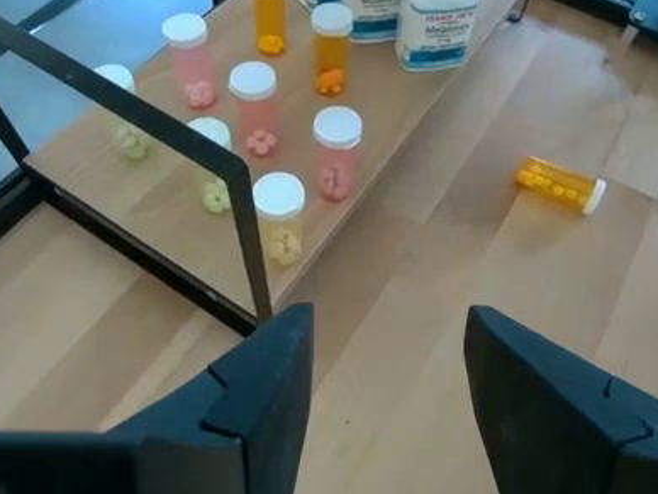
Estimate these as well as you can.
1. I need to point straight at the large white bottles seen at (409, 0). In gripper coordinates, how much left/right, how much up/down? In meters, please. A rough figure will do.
0.04 m to the right; 0.08 m up
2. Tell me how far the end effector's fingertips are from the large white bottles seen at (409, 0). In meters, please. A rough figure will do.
About 0.33 m
